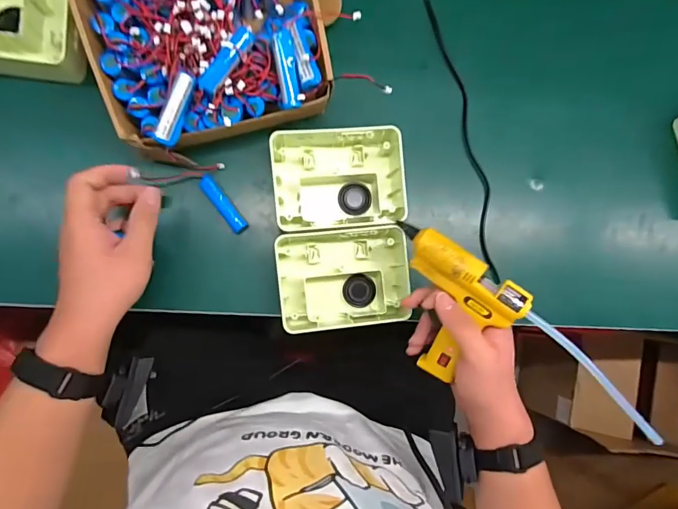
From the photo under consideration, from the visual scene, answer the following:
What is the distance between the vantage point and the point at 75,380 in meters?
0.367

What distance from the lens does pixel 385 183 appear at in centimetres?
51.4

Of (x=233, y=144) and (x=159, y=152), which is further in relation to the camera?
(x=233, y=144)

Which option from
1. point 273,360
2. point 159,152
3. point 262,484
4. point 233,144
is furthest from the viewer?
point 273,360

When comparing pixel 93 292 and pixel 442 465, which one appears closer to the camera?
pixel 93 292

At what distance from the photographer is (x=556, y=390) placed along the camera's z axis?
110.3 centimetres

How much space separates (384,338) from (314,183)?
25.2 centimetres

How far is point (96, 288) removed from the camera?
1.228ft

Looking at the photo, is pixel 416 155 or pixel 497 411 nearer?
pixel 497 411

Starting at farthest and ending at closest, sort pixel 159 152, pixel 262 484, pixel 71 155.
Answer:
pixel 71 155 > pixel 159 152 > pixel 262 484

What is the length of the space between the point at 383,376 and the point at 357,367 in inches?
1.53

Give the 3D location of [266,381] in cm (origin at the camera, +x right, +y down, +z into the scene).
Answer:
(-10.1, 17.8, 58.7)

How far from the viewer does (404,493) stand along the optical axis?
37.5cm

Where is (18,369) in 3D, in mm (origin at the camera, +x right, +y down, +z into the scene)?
(-269, 98, 357)

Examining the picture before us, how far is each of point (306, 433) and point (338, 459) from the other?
5.1 cm

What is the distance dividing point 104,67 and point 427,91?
0.335 meters

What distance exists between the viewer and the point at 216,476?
0.359 metres

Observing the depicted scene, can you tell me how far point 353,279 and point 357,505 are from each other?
0.242 m

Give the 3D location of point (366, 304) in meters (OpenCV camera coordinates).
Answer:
(0.033, 0.060, 0.497)

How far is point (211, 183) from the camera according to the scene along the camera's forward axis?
0.472m

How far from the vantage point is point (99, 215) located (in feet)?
1.325

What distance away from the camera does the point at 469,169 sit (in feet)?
1.717

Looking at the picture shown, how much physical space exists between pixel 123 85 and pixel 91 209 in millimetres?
120
